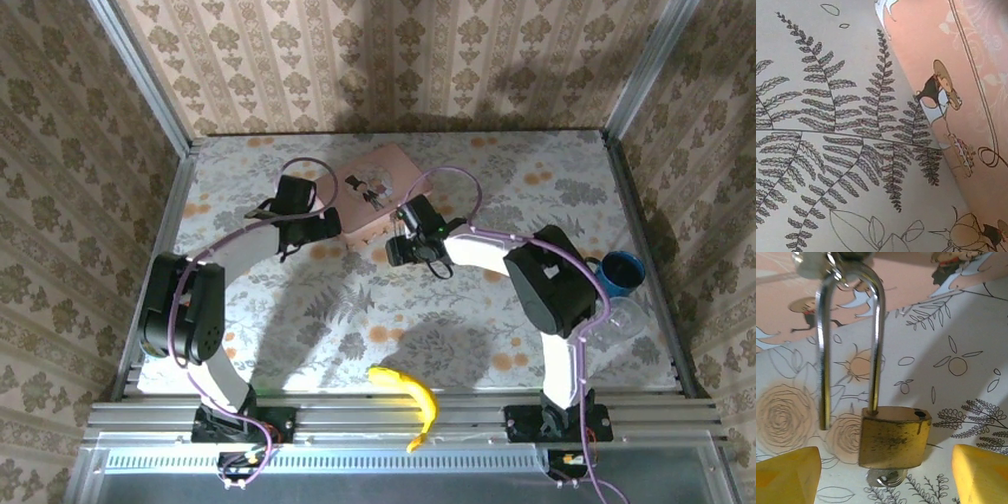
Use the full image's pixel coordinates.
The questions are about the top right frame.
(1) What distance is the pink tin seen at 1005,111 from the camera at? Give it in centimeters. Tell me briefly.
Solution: Along the camera's viewing axis, the pink tin seen at 1005,111 is 10.8 centimeters out.
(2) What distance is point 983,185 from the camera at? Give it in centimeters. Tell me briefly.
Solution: Along the camera's viewing axis, point 983,185 is 14.2 centimeters out.
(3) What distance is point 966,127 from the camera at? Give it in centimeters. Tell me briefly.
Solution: Along the camera's viewing axis, point 966,127 is 13.6 centimeters out.
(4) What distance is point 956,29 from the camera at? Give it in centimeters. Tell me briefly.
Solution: Along the camera's viewing axis, point 956,29 is 11.5 centimeters out.
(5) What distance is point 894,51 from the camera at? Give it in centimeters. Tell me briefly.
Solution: Along the camera's viewing axis, point 894,51 is 17.3 centimeters out.
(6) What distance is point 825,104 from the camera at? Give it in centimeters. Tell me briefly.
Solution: Along the camera's viewing axis, point 825,104 is 16.4 centimeters out.
